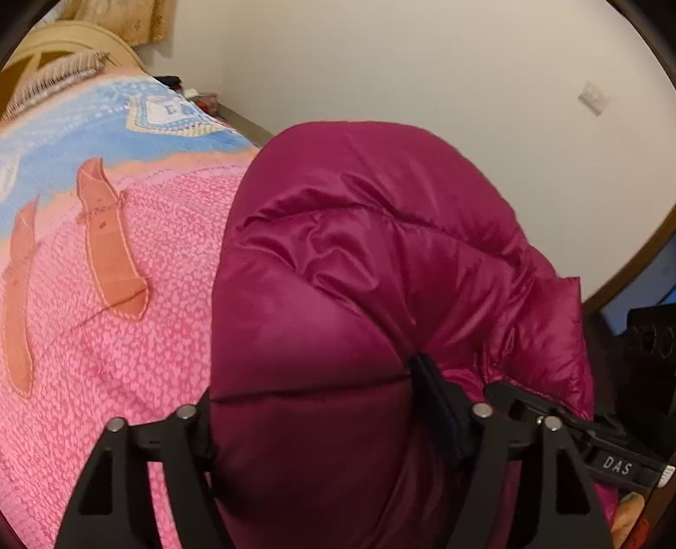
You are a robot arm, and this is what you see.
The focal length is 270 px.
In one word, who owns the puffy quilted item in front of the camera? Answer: Unknown
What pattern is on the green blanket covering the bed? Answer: The bed cover isn't green; it's mostly pink with a small mottled pattern, plus a blue section.
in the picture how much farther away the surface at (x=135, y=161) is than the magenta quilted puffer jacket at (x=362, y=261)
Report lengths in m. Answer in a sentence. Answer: I'd say 0.149 m.
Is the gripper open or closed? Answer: Open, with its jaws apart
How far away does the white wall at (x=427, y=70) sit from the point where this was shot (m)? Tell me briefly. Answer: Roughly 0.723 m from the viewpoint.
